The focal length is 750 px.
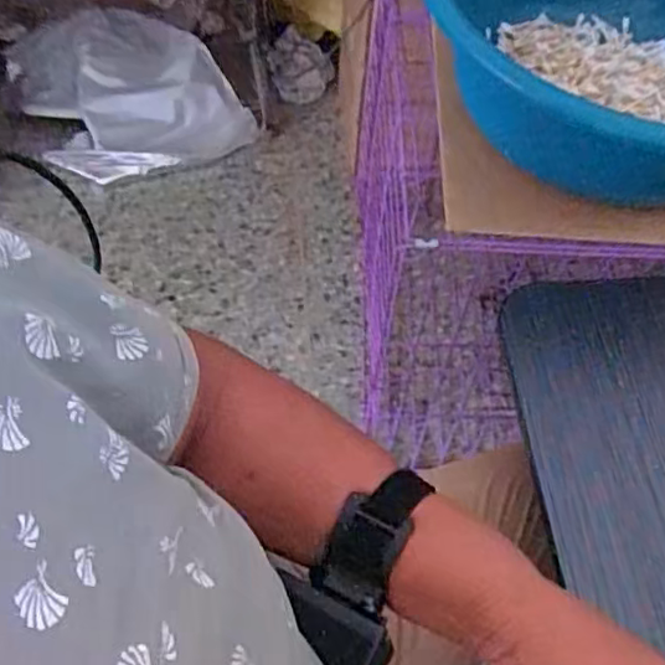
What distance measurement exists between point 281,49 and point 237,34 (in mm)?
103

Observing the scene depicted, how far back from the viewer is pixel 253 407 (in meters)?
0.40

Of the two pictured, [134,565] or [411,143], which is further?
[411,143]

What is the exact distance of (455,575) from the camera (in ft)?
1.20

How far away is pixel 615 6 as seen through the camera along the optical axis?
0.76 metres

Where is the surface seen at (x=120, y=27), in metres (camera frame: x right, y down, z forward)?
(-0.399, -0.574, 1.411)

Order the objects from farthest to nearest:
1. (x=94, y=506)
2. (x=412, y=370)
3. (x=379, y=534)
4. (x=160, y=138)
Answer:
1. (x=160, y=138)
2. (x=412, y=370)
3. (x=379, y=534)
4. (x=94, y=506)

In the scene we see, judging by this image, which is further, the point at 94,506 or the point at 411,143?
the point at 411,143

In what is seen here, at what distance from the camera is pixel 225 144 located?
1.39 metres

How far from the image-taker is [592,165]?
615mm

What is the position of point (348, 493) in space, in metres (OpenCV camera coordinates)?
(0.008, 0.083, 0.386)

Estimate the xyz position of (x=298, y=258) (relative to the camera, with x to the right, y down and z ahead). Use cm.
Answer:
(-5.8, -12.5, 127.3)

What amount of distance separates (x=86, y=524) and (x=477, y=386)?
93.2 centimetres

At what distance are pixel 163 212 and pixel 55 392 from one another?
1.12m

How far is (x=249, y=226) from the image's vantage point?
130.9 cm

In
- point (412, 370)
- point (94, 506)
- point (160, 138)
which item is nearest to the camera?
point (94, 506)

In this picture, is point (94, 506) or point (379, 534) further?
point (379, 534)

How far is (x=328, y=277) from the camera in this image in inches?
49.22

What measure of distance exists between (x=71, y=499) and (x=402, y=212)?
1.08 meters

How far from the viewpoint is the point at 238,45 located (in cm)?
144.3

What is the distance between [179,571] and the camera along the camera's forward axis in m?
0.26

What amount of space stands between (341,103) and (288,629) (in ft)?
4.00

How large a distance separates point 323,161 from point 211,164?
0.20m
